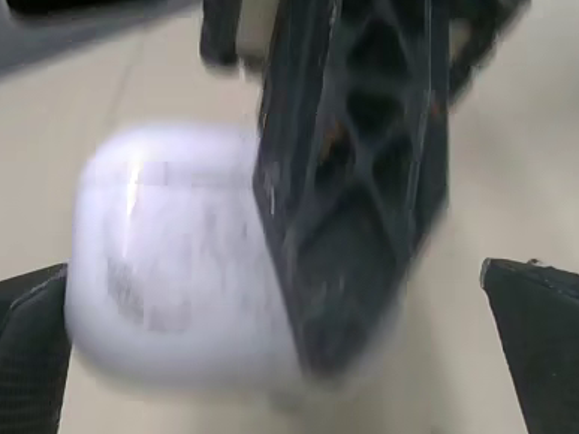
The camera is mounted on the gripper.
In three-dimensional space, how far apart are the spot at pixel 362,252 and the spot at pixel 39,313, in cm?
4.5 centimetres.

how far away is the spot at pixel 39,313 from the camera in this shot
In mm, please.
78 millimetres.

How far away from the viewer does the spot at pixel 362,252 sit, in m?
0.081 metres.

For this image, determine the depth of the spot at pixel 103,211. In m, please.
0.091 metres.

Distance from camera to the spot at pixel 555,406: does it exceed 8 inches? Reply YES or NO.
NO.

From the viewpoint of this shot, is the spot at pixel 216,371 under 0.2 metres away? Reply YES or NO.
YES.

